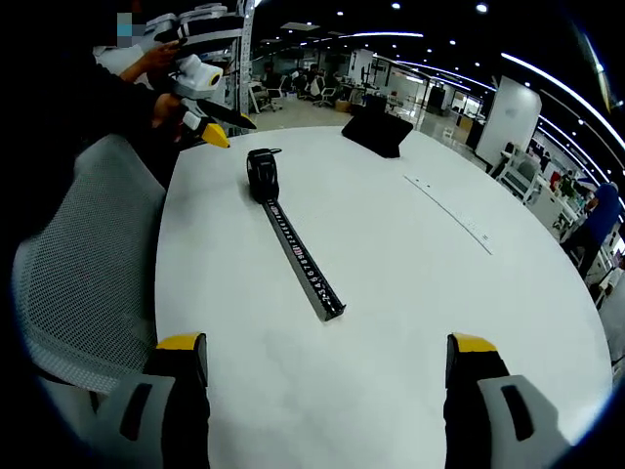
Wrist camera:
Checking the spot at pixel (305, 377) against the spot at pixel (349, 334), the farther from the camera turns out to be the spot at pixel (349, 334).
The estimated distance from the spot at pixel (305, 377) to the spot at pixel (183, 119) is 15.4 inches.
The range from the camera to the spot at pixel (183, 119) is 9.2 inches.
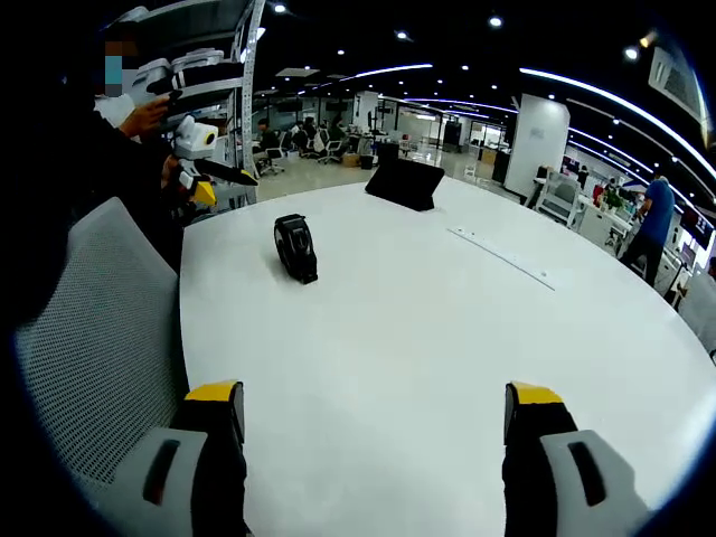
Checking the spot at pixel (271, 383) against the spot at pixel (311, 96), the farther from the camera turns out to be the spot at pixel (311, 96).
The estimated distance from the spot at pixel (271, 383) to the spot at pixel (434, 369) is 7.0 inches.
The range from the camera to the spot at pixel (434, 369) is 9.5 inches.
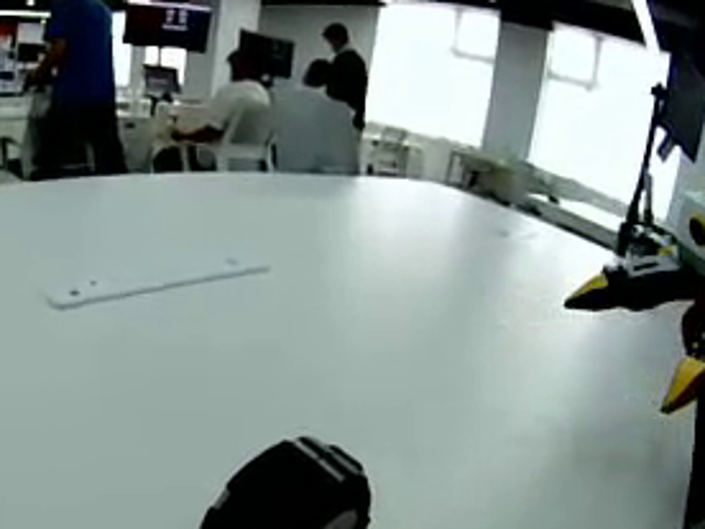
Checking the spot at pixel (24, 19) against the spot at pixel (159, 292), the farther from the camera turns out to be the spot at pixel (24, 19).
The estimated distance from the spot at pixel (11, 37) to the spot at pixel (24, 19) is 22.9 inches.
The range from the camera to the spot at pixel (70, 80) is 105.8 inches.
